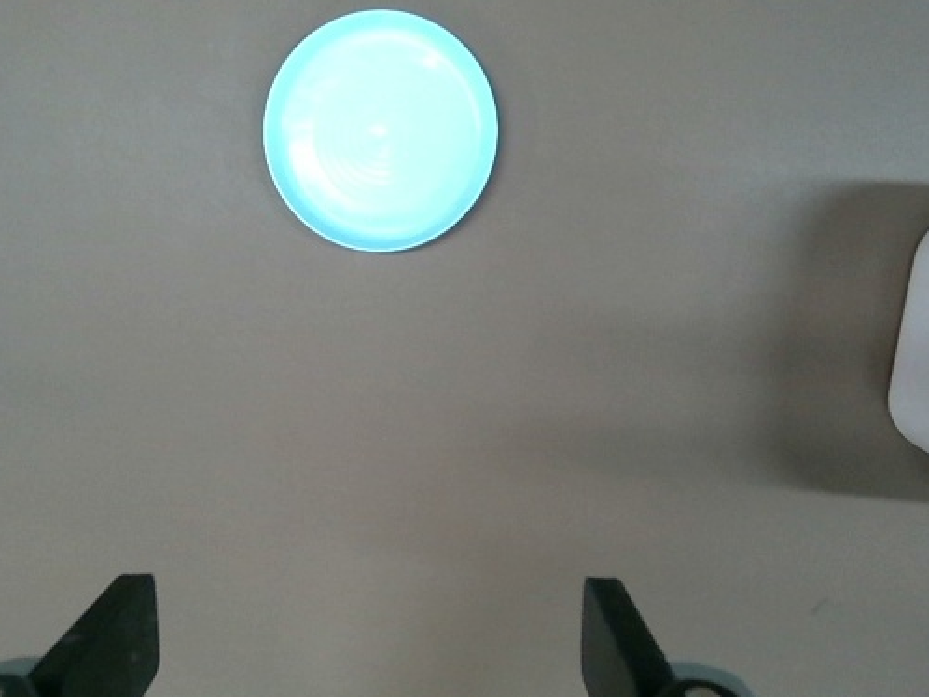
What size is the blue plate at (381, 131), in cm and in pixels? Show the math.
Physical span: about 18.5 cm
Opposite edges: (297, 214), (464, 47)
Span in pixels = sqrt((464 - 297)^2 + (214 - 47)^2) = 236 px
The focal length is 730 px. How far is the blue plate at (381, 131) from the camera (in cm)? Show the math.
Distance from the camera = focal length * physical span / span in pixels = 730 * 18.5 / 236 = 57.2 cm
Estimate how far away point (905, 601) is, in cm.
61.5
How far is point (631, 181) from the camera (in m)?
0.576
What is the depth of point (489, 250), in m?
0.592
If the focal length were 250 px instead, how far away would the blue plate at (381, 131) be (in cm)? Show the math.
Distance from the camera = focal length * physical span / span in pixels = 250 * 18.5 / 236 = 19.6 cm
